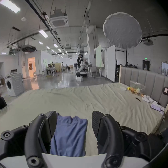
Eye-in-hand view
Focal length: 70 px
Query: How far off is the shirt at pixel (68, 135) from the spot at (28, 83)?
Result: Looks like 4.88 m.
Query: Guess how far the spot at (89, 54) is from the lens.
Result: Approximately 5.76 m.
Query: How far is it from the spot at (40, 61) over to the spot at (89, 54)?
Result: My estimate is 5.16 m.
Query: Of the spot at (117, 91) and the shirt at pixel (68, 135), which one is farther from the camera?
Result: The spot at (117, 91) is further away.
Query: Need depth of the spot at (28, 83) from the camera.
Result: Estimated at 3.43 m.
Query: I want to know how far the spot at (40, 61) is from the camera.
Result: The spot at (40, 61) sits about 5.56 m away.
